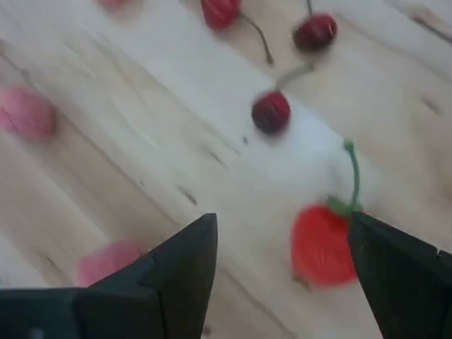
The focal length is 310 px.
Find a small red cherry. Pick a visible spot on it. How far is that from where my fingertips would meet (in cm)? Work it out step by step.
Where the fingertips would meet: pixel (284, 223), depth ~ 10.9 cm
Small red cherry: pixel (314, 34), depth ~ 16.1 cm
Ahead = object depth - fingertip depth = 16.1 - 10.9 = 5.2 cm
Right of the fingertips ~ 2.1 cm
Down from the fingertips ~ -9.1 cm
Distance = sqrt(ahead**2 + right**2 + down**2) = sqrt(5.2**2 + 2.1**2 + (-9.1)**2) = 10.7 cm
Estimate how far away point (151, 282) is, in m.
0.060
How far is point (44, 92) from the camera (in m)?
0.190
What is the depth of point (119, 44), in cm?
18.8
